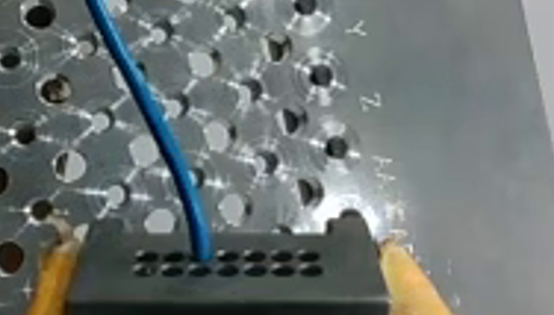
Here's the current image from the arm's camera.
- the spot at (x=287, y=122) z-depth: 23.8 cm
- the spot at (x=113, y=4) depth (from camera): 23.1 cm
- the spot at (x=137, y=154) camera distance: 22.8 cm
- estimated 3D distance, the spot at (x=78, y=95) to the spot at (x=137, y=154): 2.1 cm
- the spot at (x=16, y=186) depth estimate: 22.1 cm
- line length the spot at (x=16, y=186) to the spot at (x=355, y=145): 9.0 cm
